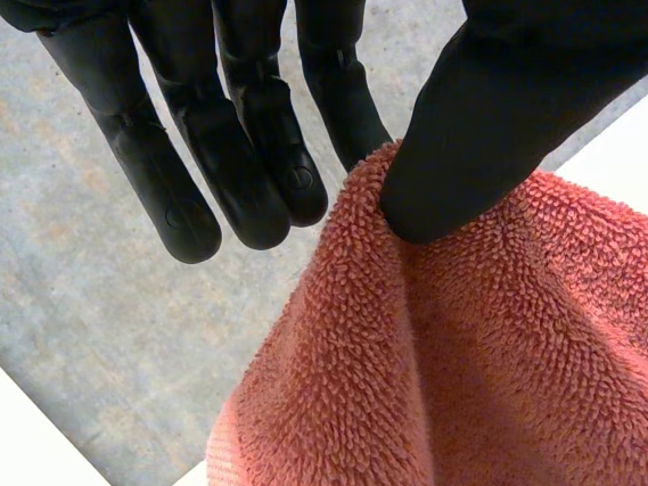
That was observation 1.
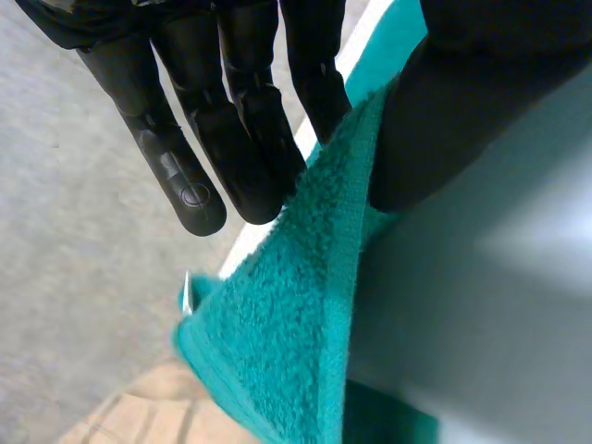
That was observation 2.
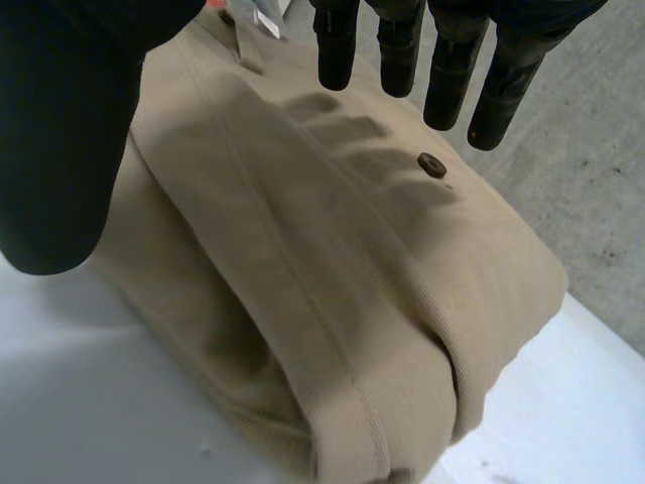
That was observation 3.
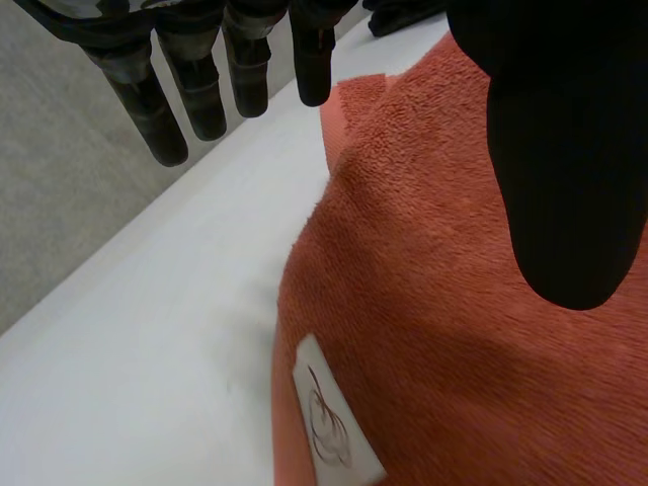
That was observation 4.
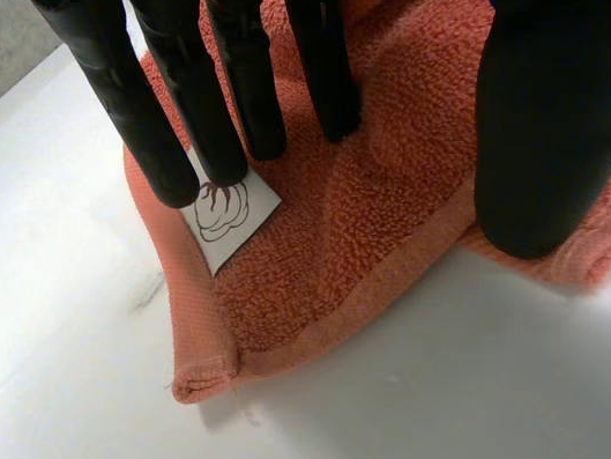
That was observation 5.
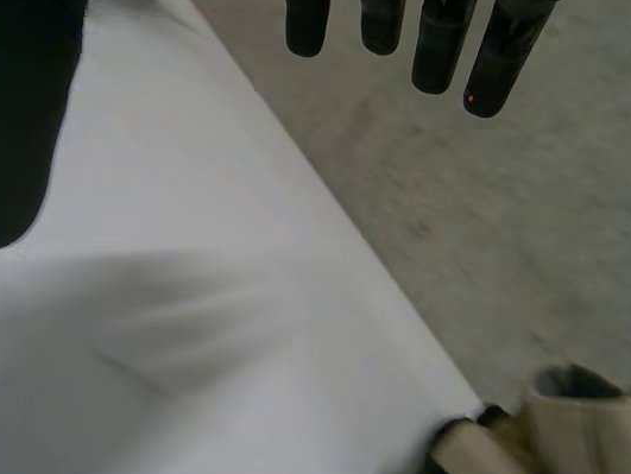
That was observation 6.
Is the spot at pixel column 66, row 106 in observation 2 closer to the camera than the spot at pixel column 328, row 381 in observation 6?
no

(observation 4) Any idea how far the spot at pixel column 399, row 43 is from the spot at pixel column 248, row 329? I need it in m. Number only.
0.485

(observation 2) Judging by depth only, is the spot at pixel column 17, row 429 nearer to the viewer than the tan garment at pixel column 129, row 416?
no

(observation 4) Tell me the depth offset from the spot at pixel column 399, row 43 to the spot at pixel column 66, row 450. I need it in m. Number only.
-0.306

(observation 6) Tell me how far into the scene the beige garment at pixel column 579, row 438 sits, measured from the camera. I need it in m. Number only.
0.225

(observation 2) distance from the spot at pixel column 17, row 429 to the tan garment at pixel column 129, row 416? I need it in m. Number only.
0.362

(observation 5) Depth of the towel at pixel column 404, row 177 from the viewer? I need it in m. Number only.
0.130

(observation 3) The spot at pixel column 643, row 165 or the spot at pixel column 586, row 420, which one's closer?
spot at pixel column 586, row 420

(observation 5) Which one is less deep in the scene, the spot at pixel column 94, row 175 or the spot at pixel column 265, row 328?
spot at pixel column 265, row 328

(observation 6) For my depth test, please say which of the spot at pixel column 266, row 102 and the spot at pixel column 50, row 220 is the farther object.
spot at pixel column 266, row 102

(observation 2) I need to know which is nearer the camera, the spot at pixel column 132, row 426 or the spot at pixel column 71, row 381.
spot at pixel column 132, row 426

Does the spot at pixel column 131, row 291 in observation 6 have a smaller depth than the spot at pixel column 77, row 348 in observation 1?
yes

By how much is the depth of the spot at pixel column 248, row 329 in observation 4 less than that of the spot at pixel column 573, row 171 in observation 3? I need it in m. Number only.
0.331

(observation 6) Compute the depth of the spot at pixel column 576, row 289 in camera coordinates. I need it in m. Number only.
0.593

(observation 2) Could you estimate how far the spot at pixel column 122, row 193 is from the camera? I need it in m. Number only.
0.585

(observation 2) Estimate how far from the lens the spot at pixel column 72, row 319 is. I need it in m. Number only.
0.558

